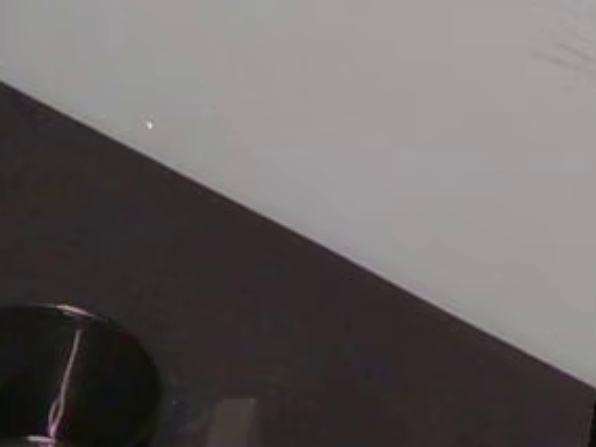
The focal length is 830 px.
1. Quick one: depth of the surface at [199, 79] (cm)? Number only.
44.5
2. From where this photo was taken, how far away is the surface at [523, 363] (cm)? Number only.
40.5
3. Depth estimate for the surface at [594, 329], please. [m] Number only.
0.408
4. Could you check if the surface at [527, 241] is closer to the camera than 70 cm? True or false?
True.
